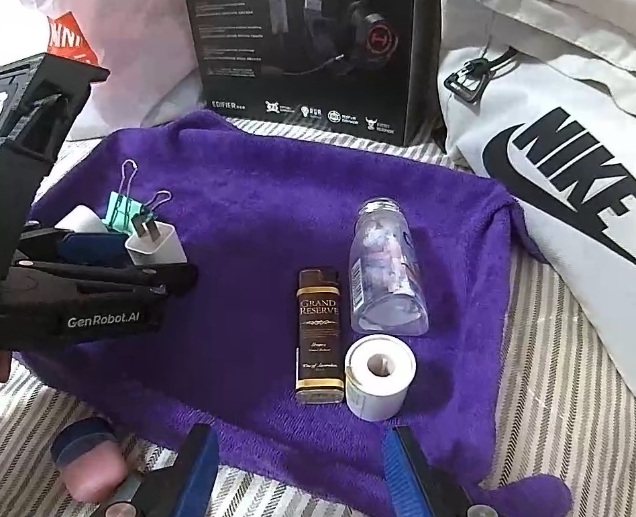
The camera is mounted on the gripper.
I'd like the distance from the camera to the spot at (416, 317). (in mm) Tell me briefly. The spot at (416, 317) is at a depth of 198 mm.
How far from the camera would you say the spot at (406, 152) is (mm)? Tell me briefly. In this image, the depth of the spot at (406, 152) is roughly 351 mm.
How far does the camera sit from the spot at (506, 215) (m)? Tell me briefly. The spot at (506, 215) is at a depth of 0.230 m.
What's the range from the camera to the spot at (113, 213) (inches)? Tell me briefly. The z-distance from the camera to the spot at (113, 213) is 11.1 in.
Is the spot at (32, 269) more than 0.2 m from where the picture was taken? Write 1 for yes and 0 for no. 0
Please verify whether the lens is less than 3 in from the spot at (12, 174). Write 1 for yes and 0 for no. 0
